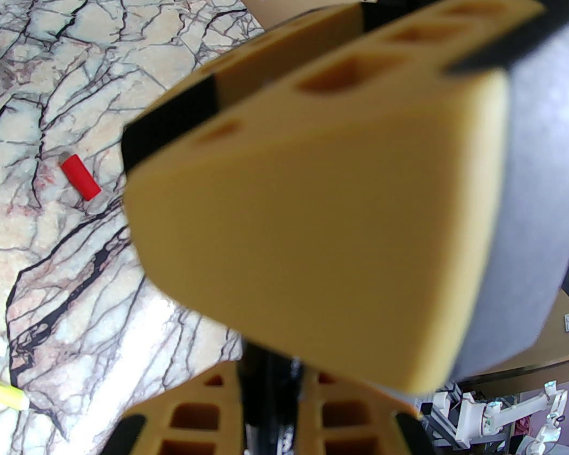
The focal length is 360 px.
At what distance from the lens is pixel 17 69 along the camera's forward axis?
0.709 feet

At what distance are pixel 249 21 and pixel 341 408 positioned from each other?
563 mm

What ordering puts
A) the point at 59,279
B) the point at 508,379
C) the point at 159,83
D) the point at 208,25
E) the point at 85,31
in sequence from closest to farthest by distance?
1. the point at 59,279
2. the point at 85,31
3. the point at 159,83
4. the point at 208,25
5. the point at 508,379

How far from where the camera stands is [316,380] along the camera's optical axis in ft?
0.261

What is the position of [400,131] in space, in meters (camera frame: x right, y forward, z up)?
(0.009, 0.027, 0.007)

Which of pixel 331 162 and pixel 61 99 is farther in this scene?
pixel 61 99

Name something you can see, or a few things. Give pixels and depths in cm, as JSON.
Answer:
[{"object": "dark pen", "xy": [267, 418], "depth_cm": 8.5}]

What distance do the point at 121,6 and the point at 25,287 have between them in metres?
0.313

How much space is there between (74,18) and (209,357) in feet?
1.185

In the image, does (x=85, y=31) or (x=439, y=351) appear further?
(x=85, y=31)

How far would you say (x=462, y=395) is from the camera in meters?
0.830

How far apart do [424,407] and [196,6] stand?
843 mm

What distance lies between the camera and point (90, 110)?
0.273 m

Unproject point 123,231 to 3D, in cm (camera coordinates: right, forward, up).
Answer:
(-13.4, 27.9, -0.5)

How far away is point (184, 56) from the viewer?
0.377 metres

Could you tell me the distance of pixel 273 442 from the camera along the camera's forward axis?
9.0cm

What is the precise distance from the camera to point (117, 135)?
292mm

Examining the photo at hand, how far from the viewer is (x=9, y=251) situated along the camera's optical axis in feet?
0.652
